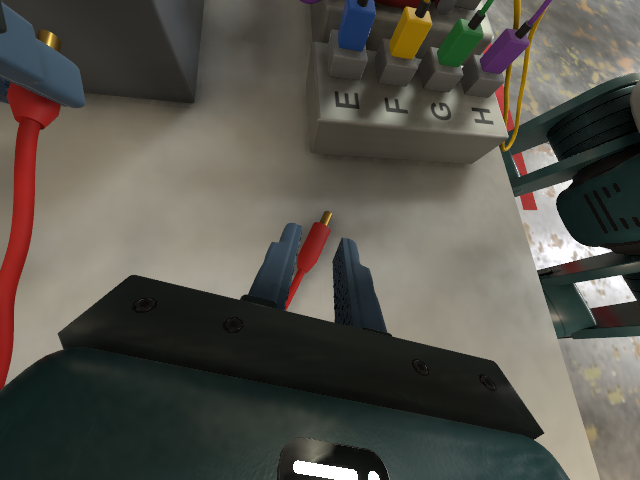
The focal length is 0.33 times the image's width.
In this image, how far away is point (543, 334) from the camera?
0.707 ft

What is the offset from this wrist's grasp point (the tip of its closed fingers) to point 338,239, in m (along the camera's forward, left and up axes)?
(0.049, -0.017, 0.003)

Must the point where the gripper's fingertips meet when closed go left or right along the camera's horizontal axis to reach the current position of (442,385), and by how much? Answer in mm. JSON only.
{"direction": "right", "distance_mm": 33}

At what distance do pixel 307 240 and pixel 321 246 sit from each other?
0.040 ft

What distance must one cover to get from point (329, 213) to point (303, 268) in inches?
2.04

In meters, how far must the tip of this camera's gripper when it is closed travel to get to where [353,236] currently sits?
0.061

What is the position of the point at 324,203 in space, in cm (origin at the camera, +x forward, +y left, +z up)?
(20.8, -0.4, 3.3)

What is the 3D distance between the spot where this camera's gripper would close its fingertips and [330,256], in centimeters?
4.6

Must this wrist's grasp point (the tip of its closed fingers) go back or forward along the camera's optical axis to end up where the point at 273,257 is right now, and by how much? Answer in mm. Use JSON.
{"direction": "back", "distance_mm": 46}

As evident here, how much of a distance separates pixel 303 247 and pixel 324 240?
0.059ft

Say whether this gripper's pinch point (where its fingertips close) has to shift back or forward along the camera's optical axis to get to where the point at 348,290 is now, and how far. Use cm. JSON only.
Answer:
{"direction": "back", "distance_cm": 4.9}

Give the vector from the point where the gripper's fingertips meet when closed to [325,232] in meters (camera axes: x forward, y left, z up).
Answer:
(0.032, -0.006, 0.009)

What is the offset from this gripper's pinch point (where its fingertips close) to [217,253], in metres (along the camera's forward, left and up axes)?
(0.026, 0.079, -0.008)

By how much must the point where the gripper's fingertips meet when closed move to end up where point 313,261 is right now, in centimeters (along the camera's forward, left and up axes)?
(2.5, 0.4, -1.4)

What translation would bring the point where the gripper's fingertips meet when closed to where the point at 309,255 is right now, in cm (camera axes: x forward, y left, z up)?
(2.3, 0.7, -0.9)

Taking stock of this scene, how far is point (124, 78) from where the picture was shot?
0.181 metres

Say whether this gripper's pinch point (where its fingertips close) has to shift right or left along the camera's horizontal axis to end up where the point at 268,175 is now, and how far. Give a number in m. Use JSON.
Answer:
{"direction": "left", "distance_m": 0.045}

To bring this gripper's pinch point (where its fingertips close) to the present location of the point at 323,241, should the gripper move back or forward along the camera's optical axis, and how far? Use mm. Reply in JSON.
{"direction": "forward", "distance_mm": 31}

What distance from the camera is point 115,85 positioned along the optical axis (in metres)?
0.186

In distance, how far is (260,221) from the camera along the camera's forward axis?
7.57 inches
